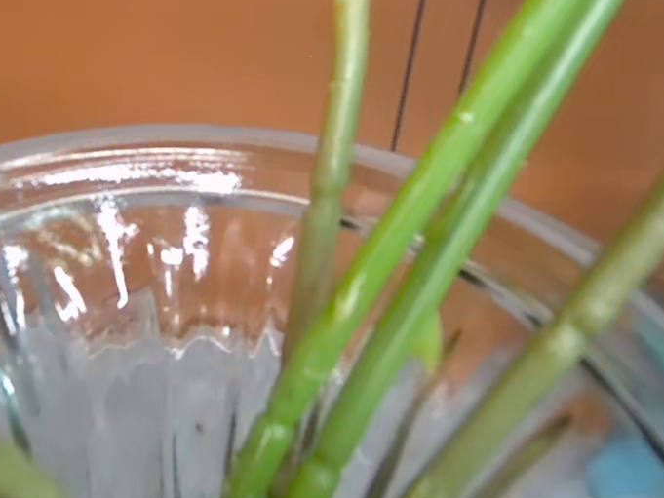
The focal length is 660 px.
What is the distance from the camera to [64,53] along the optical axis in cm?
42.7

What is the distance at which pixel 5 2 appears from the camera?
40.3cm

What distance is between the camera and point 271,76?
453 mm

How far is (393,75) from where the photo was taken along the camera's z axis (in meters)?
0.463

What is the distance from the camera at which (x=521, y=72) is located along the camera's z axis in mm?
90
